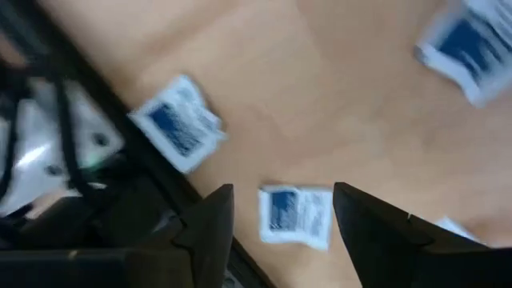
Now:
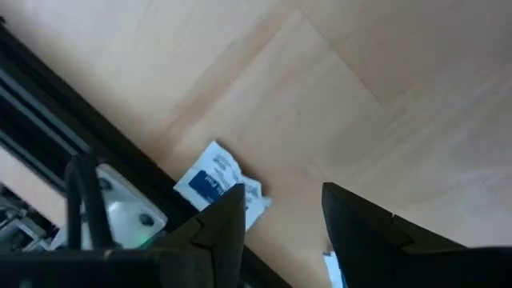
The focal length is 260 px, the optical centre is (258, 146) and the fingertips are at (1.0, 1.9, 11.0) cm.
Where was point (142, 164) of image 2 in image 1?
[102, 86]
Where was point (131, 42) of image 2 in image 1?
out of view
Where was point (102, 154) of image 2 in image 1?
[63, 66]
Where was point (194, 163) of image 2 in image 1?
[156, 94]
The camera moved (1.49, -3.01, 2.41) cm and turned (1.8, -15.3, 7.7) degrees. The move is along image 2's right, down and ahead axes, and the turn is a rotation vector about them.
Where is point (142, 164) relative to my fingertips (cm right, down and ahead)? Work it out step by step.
Match in image 1: (102, 86)
Lens distortion: small
With the camera's turn undone = (102, 86) rotated by (-1.8, 15.3, -7.7) degrees = (180, 115)
Disparity in y = 115 - 164 = -49 px
Pixels from centre = 115 - 146 = -31 px
Depth = (focal length * move down - pixels from centre * move ahead) / disparity = (260 * (-3.01) - (-31) * 2.41) / (-49) = (-782.6 - (-74.71)) / (-49) = -707.89 / (-49) = 14.4 cm
Right of the camera = (x - centre x) * depth / focal length = (142 - 258) * 14.4 / 260 = -6.4 cm
Down from the camera = (y - centre y) * depth / focal length = (164 - 146) * 14.4 / 260 = 1.0 cm
Offset = (right, down, depth) - fingertips = (-6.4, 1.0, 14.4) - (1.0, 1.9, 11.0) = (-7.4, -0.9, 3.4) cm
Between the fingers? no
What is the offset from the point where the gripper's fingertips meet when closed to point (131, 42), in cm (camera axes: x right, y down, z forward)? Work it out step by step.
Match in image 1: out of view, so can't triangulate
Depth: about 11.9 cm
Right of the camera = (x - centre x) * depth / focal length = (131 - 258) * 11.9 / 260 = -5.8 cm
Down from the camera = (y - centre y) * depth / focal length = (42 - 146) * 11.9 / 260 = -4.8 cm
Offset = (right, down, depth) - fingertips = (-5.8, -4.8, 11.9) - (1.0, 1.9, 11.0) = (-6.8, -6.7, 0.9) cm
Between the fingers? no
